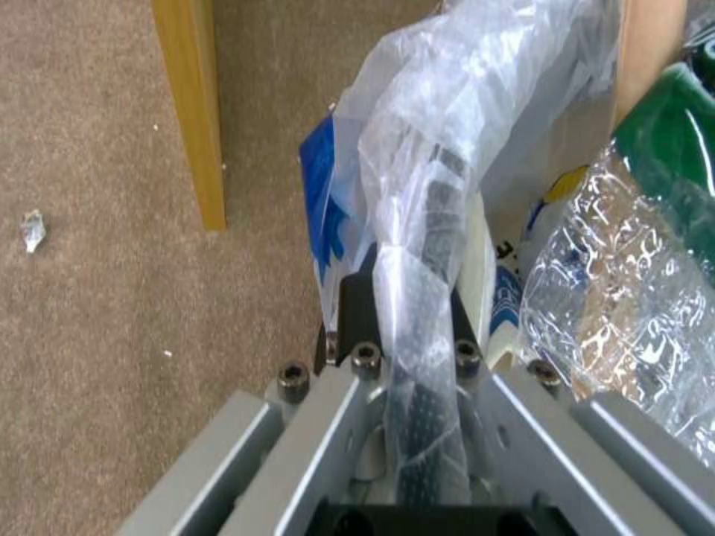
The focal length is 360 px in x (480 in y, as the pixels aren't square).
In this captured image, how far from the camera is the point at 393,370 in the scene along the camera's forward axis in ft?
0.324

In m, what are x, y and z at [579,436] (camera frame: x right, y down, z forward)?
(0.045, 0.025, 0.072)

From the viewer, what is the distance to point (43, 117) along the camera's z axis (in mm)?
424

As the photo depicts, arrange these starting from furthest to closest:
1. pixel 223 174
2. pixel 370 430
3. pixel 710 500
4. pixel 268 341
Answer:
1. pixel 223 174
2. pixel 268 341
3. pixel 370 430
4. pixel 710 500

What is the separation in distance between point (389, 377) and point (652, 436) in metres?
0.057

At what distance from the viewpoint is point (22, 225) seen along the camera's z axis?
0.379m

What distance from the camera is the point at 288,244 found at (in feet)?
1.475

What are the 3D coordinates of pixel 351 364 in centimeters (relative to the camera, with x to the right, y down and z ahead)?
(-0.1, 1.9, 9.8)

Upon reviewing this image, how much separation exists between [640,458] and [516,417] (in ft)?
0.074

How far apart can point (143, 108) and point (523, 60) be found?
47.6cm

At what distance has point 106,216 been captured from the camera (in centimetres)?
40.6

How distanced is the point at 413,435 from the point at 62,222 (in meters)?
0.455

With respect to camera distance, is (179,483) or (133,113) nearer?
(179,483)

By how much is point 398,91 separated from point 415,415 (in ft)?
0.264

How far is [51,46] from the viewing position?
455 mm

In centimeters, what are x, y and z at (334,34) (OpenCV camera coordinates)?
(-3.3, -28.2, 57.5)

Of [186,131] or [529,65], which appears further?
[186,131]

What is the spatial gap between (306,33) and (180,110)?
33.3 centimetres

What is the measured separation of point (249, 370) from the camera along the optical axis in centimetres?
39.4

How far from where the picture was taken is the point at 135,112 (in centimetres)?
45.3

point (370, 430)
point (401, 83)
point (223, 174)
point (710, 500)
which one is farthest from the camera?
point (223, 174)

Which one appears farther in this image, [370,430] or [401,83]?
[401,83]

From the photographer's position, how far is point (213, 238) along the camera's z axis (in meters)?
0.428
